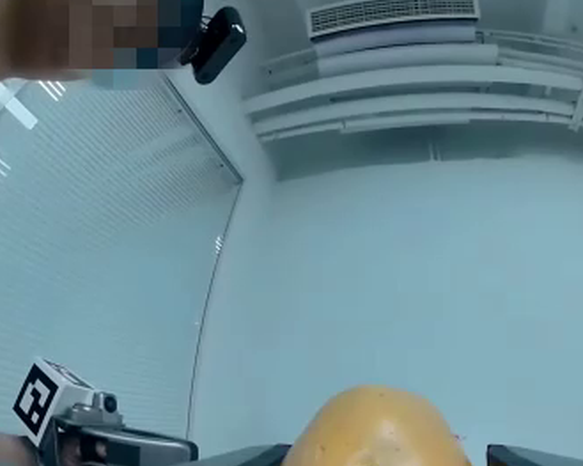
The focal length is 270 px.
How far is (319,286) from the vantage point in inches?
57.62

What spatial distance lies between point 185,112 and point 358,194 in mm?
1083

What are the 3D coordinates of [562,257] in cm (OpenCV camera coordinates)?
(137.8, 2.7, 93.9)

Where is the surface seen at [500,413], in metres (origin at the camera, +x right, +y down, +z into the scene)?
(0.831, 0.725, 0.693)

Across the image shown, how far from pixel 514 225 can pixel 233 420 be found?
1848 mm

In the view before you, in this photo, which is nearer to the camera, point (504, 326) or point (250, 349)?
point (504, 326)

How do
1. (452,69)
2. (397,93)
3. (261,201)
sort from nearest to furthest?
(452,69) < (397,93) < (261,201)

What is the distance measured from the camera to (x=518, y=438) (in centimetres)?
59.2

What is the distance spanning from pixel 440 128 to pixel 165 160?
1800 mm

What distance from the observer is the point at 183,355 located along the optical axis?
1.160m

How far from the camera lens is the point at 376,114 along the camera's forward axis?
1.687 m

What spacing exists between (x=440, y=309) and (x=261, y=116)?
66.17 inches

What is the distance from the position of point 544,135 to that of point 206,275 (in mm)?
2449

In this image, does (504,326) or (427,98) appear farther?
(427,98)

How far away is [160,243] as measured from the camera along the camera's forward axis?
1212 mm

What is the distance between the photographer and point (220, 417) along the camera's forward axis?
1.168 m

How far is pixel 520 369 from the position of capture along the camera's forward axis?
0.758m

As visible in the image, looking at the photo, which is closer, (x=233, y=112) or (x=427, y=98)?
(x=427, y=98)

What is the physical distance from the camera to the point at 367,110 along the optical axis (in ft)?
5.424

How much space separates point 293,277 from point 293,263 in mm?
97

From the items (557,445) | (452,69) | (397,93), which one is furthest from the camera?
(397,93)

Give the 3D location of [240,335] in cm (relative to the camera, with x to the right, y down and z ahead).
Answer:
(-30.8, 54.8, 147.2)

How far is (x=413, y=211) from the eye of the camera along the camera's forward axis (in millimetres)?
1500
